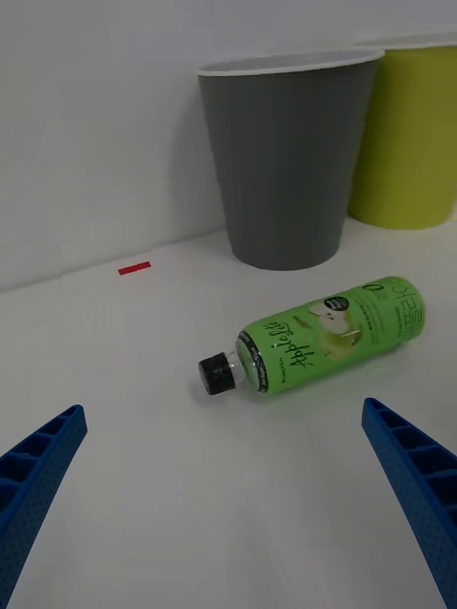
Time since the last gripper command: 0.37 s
Query: Give me the depth of the PET bottle at 324,333. Give it in meters. Roughly is fine. Answer in a sentence.
Result: That's 0.31 meters.
Query: The gray bin at 286,162 further away than the light green bin at 408,133? True or false?
Result: false
Query: What is the direct line distance between the gray bin at 286,162 and the light green bin at 408,133 (meters)? Roughly is fine. Tell me briefly.
Result: Roughly 0.18 meters.
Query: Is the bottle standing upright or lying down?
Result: The bottle is lying on its side.
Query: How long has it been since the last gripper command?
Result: 0.37 s
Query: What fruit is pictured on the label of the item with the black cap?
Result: A pale green apple
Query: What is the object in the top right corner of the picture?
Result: It is a yellow-green bin, partly hidden behind another one.
